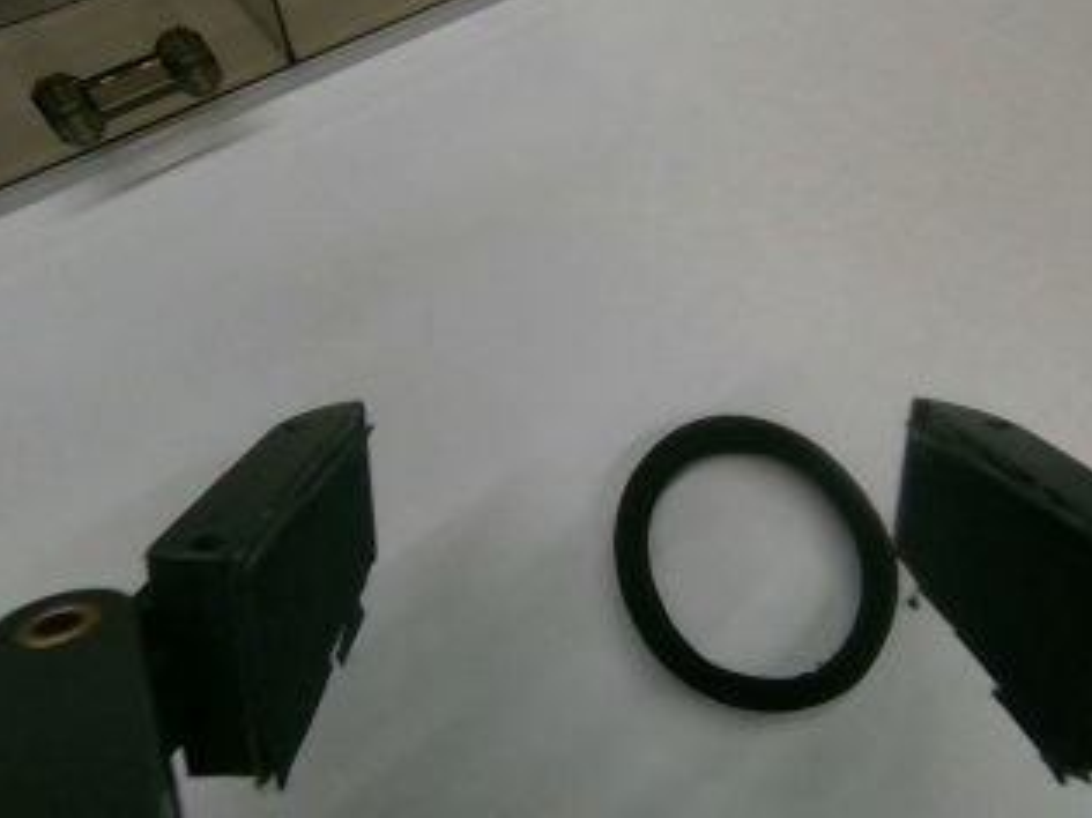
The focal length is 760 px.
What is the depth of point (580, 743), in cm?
11.3
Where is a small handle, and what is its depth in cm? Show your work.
Pixel: (74, 102)
Edges: (45, 119), (208, 50)
Size in pixels = sqrt((208 - 45)^2 + (119 - 50)^2) = 177 px
Physical size: about 3.4 cm
Distance = focal length * physical size / size in pixels = 760 * 3.4 / 177 = 14.6 cm
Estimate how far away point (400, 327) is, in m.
0.148
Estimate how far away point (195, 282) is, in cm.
15.1
